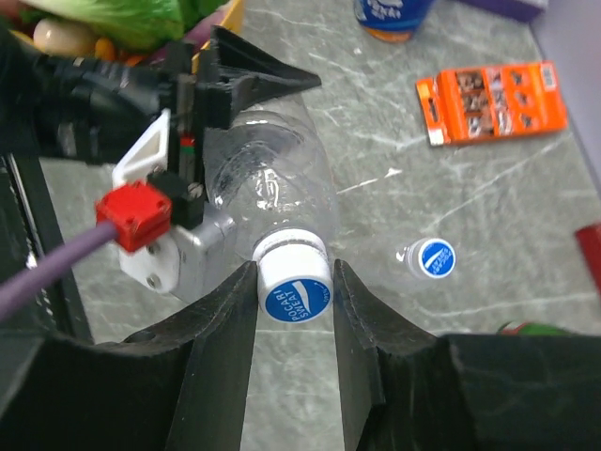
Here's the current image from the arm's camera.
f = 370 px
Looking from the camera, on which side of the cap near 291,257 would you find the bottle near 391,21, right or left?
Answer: Right.
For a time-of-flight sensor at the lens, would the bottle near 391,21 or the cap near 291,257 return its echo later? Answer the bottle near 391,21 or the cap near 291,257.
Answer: The bottle.
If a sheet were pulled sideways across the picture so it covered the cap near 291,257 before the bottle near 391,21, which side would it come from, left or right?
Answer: Left.
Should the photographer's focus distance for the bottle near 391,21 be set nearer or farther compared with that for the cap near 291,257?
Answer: Farther.
